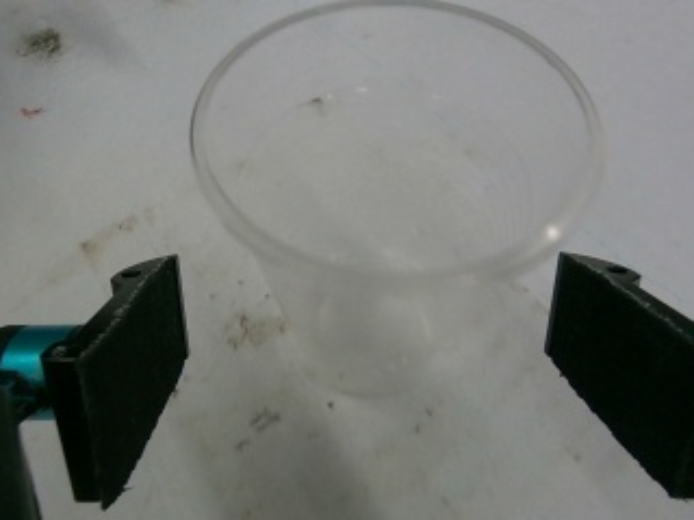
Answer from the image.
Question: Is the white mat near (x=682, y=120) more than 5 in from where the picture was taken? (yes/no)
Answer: Yes.

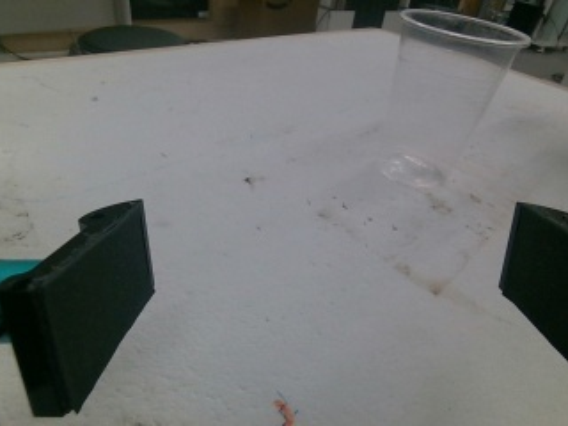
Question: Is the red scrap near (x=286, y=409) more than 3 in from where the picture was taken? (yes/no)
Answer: Yes.

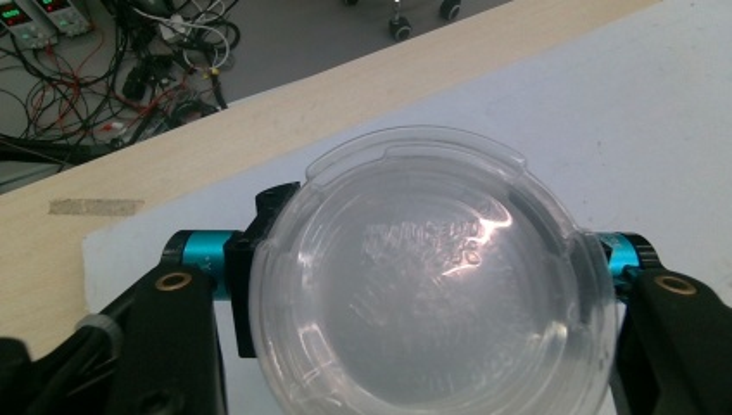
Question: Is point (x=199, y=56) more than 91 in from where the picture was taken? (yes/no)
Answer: No.

